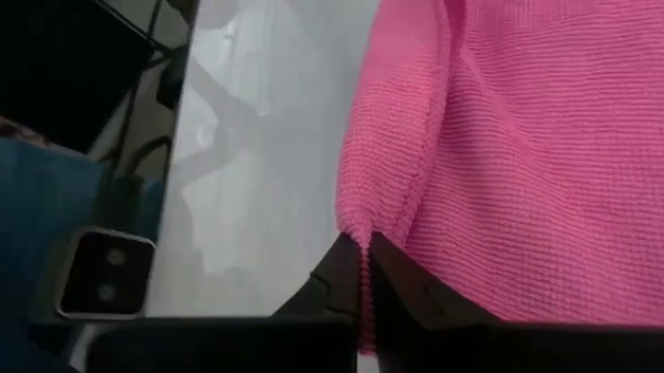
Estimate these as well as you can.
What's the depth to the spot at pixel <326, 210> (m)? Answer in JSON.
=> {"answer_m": 0.154}
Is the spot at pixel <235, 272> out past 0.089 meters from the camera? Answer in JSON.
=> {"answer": true}
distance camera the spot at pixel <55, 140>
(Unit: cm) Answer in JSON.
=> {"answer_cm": 171.6}
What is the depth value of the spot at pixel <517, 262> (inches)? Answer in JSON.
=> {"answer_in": 4.1}
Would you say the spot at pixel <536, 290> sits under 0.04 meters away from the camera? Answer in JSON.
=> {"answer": false}
